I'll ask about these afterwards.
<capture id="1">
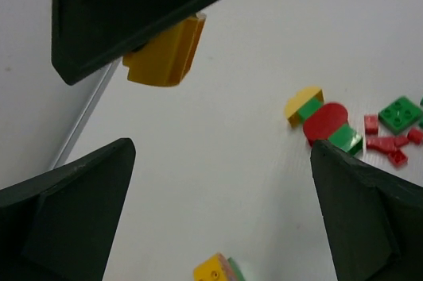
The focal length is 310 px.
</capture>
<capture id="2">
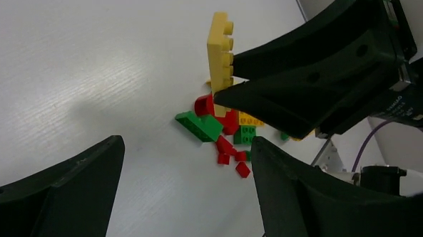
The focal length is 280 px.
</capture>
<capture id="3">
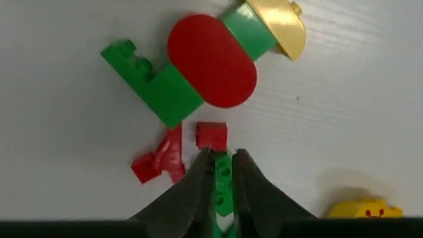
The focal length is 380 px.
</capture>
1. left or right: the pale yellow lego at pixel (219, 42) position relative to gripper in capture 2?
Right.
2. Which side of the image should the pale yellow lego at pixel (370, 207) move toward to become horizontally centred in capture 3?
Left.
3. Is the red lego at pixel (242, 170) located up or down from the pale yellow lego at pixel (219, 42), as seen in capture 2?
Down.
